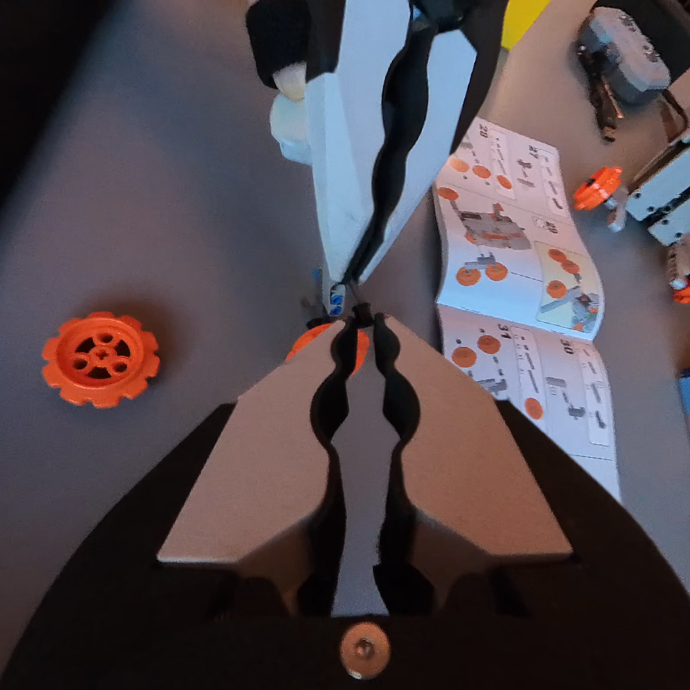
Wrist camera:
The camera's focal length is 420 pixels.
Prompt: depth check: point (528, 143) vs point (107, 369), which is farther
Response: Point (528, 143) is deeper.

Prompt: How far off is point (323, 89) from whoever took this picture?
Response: 13.2 centimetres from the camera.

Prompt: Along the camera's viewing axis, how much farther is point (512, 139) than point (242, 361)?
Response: About 13.8 centimetres.

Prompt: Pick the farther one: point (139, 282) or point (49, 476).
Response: I'd go with point (139, 282).

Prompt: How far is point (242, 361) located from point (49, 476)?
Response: Roughly 8.4 centimetres in a straight line.

